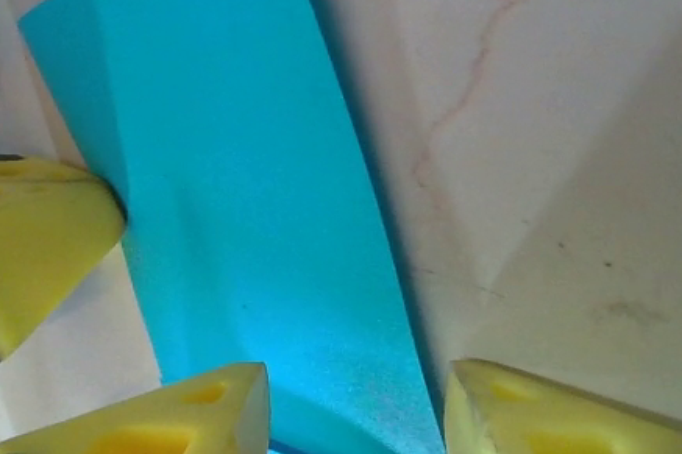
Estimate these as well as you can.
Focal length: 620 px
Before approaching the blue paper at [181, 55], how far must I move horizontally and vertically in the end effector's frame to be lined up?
Left 1.2 in, up 1.7 in.

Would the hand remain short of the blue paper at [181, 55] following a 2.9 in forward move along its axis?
No.

